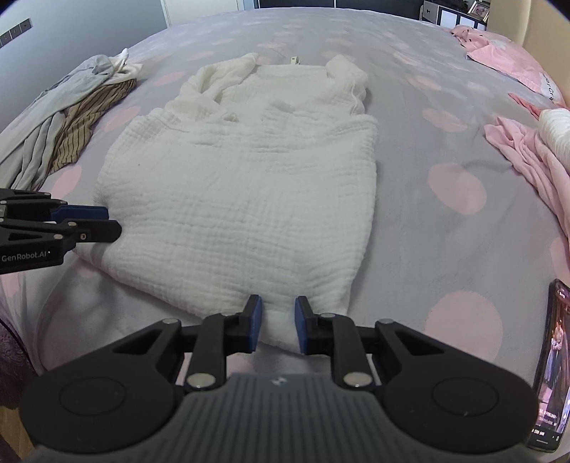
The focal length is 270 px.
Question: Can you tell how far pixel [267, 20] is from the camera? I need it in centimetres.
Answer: 79.1 centimetres

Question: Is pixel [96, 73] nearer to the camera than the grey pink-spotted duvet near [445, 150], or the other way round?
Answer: the grey pink-spotted duvet near [445, 150]

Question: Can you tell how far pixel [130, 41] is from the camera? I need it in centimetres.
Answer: 156.0 centimetres

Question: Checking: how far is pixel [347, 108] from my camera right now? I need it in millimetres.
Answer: 265 millimetres

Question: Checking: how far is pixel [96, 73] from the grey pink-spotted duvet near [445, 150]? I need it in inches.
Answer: 25.2 inches

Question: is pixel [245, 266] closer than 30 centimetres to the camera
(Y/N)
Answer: Y

